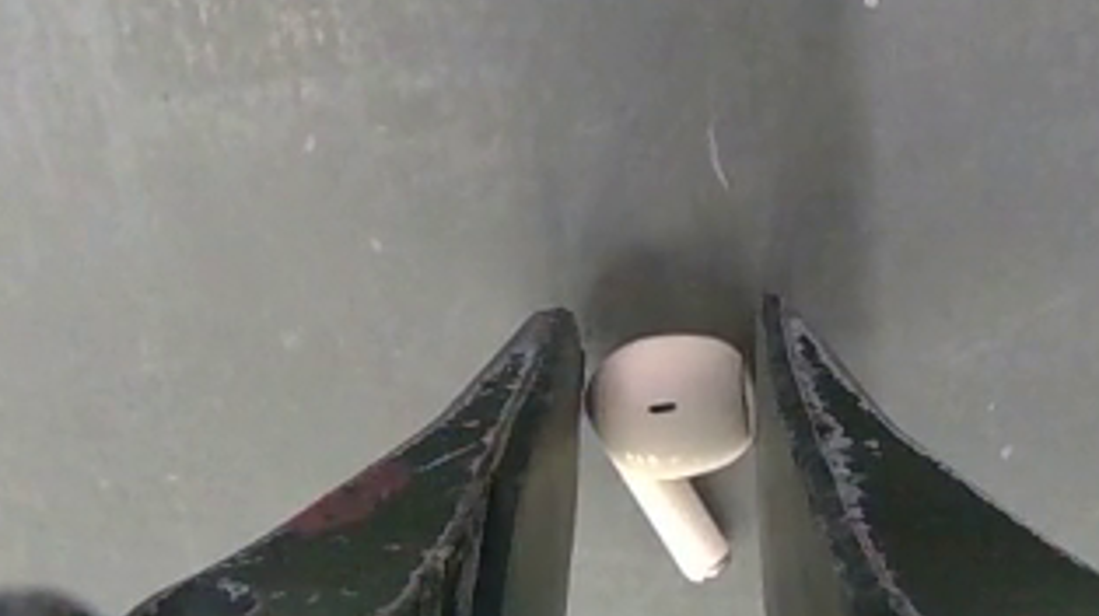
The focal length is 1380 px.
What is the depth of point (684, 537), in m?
0.16
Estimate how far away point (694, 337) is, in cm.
14.9
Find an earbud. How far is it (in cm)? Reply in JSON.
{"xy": [670, 404], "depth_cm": 14.5}
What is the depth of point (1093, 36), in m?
0.14
